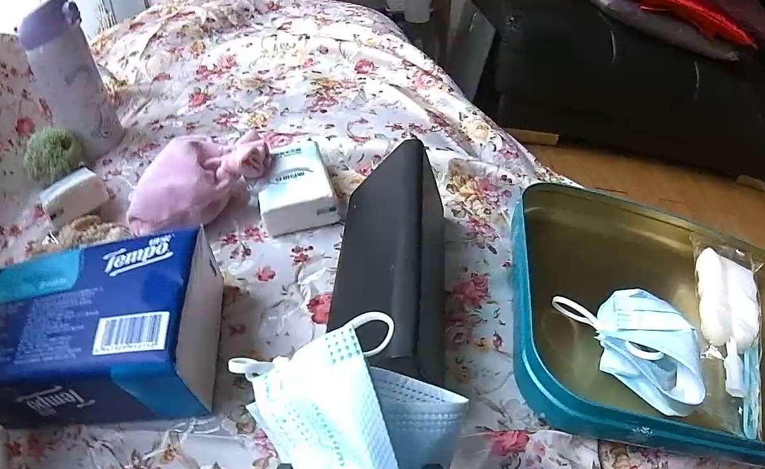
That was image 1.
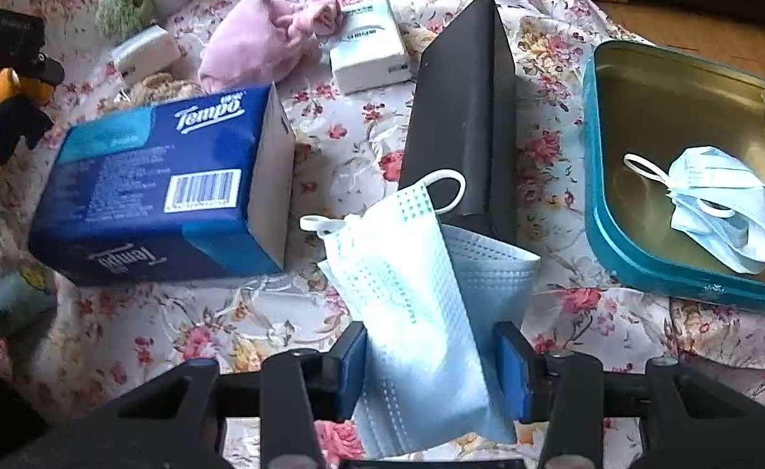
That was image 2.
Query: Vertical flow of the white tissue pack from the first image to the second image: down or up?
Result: Up.
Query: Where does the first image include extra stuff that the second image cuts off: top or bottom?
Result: Top.
